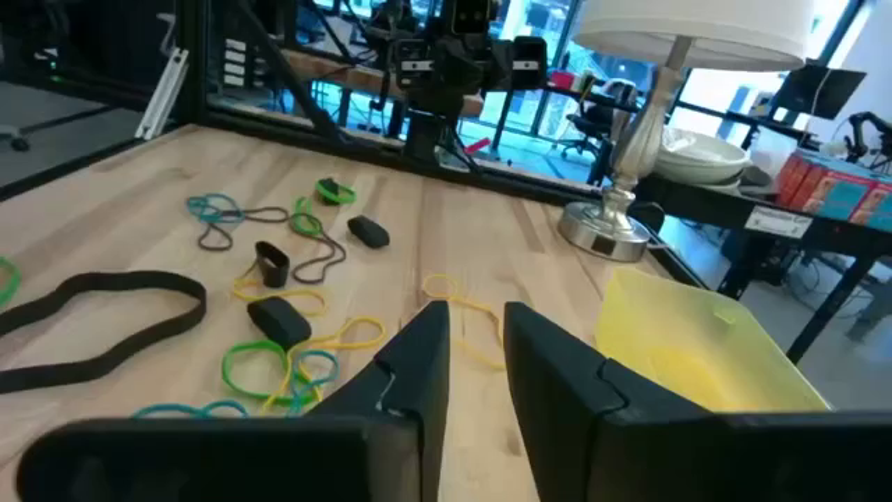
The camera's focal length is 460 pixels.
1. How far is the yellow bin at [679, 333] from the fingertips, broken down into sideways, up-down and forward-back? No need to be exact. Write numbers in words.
Right: nine inches, down: seven inches, forward: eleven inches
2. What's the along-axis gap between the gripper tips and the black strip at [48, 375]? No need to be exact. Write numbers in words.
Five inches
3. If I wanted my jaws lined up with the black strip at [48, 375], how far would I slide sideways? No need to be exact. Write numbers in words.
Left: nine inches
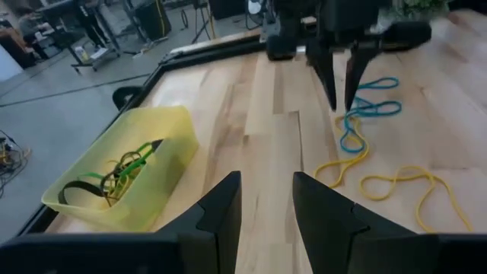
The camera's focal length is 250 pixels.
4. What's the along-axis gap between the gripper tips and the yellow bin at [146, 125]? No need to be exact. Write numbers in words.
Twelve inches
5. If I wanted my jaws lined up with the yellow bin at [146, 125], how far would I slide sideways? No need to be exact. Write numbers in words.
Left: seven inches
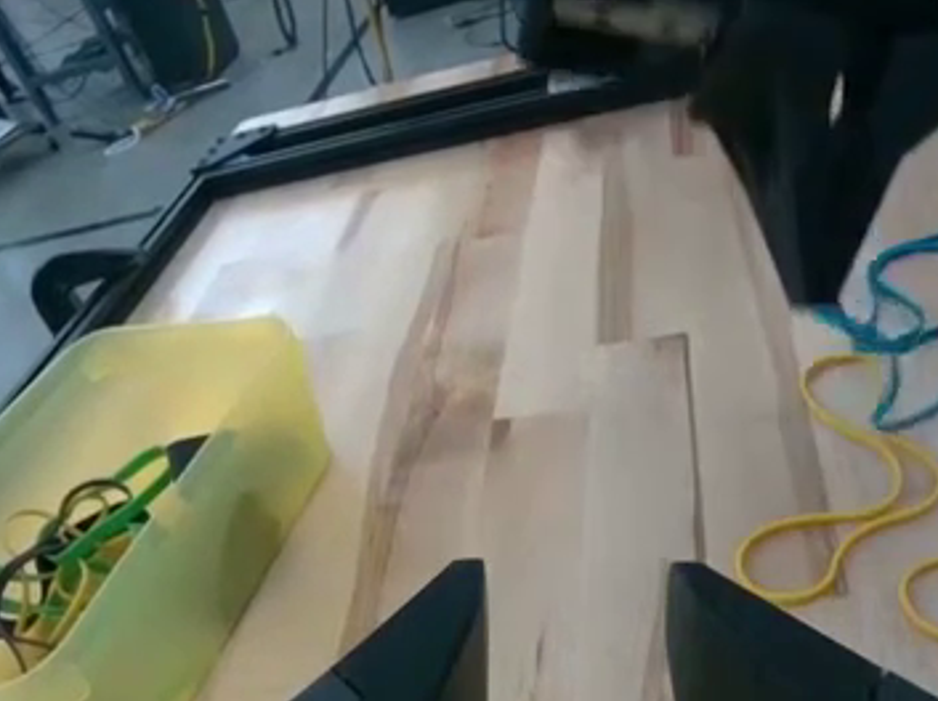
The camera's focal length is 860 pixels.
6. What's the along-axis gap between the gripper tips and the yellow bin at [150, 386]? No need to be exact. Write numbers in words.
Twelve inches
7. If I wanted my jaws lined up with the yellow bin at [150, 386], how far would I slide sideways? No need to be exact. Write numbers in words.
Left: seven inches
